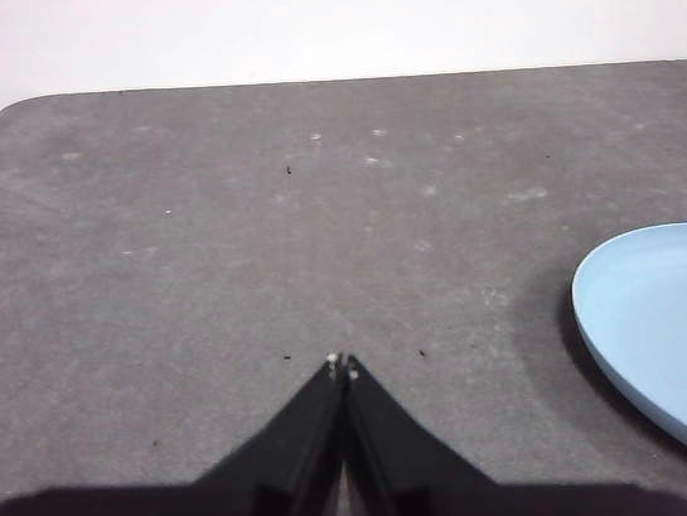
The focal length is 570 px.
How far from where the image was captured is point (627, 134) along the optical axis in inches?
22.18

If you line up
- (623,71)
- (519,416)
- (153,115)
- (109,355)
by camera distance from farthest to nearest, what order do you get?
1. (623,71)
2. (153,115)
3. (109,355)
4. (519,416)

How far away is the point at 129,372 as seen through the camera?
30.3 centimetres

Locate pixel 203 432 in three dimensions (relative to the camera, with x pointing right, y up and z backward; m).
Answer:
(-0.065, -0.081, -0.268)

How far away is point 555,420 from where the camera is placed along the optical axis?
269 millimetres

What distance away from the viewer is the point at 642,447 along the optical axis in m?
0.26

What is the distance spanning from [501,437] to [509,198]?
24.2 centimetres

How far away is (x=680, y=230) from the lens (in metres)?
0.37

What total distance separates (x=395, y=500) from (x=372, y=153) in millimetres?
490

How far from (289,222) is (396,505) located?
0.37m

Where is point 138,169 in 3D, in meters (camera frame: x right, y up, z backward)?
(-0.188, 0.081, -0.526)

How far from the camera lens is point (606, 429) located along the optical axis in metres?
0.26

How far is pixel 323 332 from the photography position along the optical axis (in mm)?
327

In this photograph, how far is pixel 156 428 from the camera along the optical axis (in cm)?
27.1

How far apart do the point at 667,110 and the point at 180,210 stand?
1.688 ft

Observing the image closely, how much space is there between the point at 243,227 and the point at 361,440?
0.35m

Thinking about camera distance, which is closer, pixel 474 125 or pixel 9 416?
pixel 9 416

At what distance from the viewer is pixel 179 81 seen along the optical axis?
730 millimetres

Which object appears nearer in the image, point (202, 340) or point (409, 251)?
point (202, 340)

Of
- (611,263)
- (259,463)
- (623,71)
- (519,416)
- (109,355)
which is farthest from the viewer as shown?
(623,71)

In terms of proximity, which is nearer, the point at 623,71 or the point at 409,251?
the point at 409,251

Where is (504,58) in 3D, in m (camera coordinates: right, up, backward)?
(0.212, 0.263, -0.758)

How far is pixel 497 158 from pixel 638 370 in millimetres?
277
